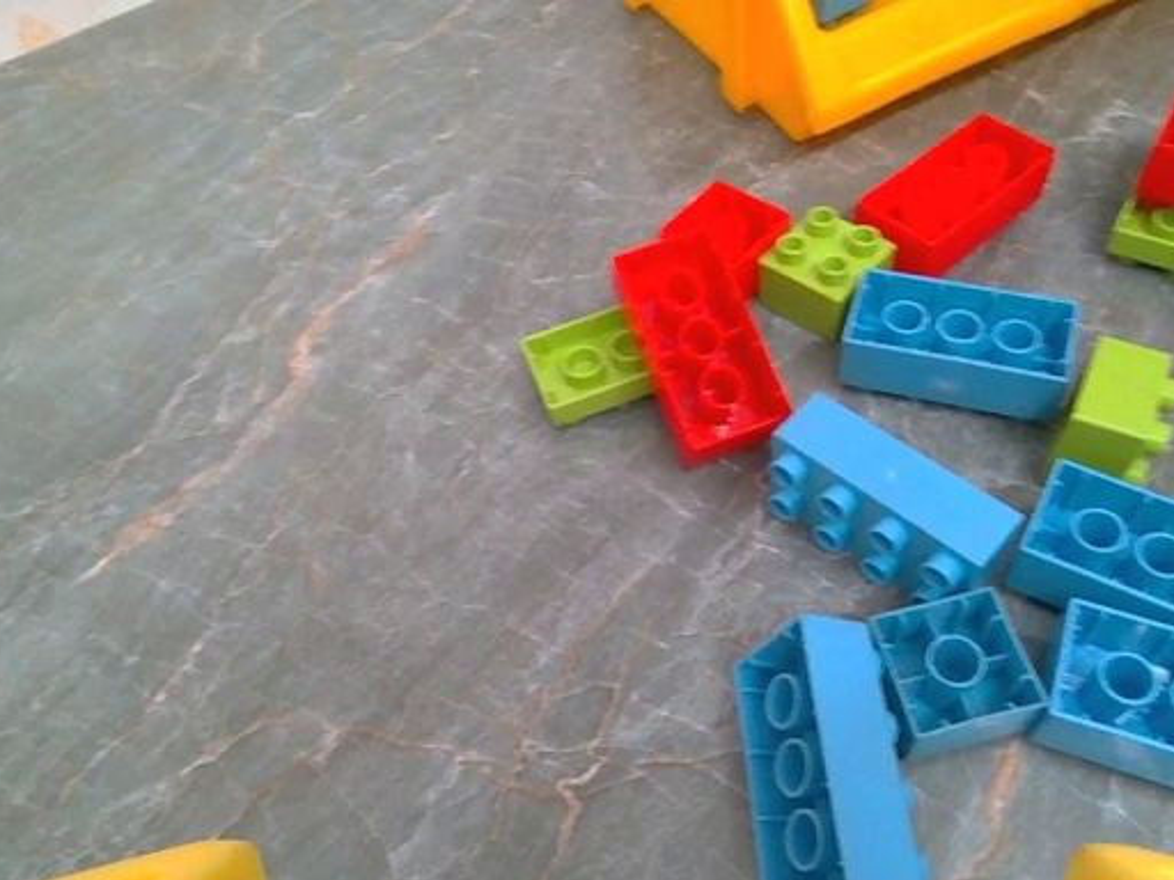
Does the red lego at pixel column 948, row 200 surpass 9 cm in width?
no
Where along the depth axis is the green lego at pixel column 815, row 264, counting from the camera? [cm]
roughly 28.7 cm
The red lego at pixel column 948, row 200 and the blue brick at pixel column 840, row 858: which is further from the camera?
the red lego
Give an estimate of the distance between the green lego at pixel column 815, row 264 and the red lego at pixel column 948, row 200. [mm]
roughly 52 mm
